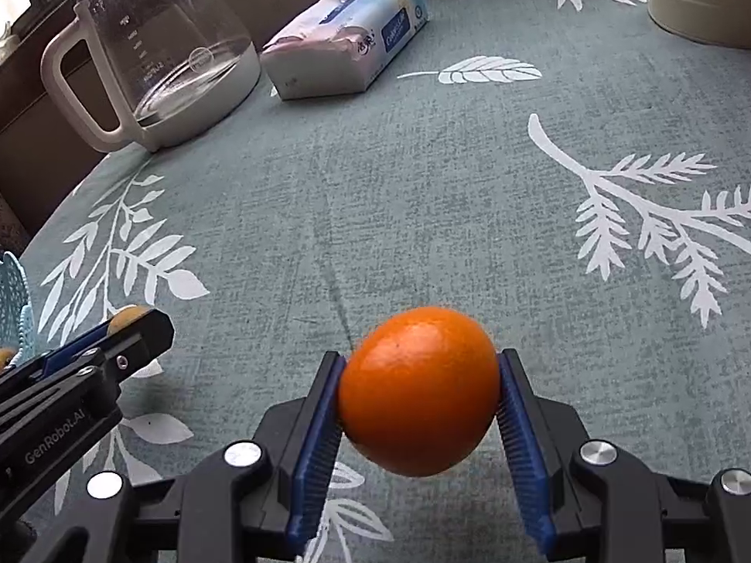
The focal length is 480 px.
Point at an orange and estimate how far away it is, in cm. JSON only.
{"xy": [418, 389], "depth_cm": 9.6}
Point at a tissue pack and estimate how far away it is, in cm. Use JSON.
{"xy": [332, 51], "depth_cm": 32.0}
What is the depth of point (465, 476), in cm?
13.1
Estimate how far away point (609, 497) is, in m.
0.064
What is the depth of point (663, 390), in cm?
12.7
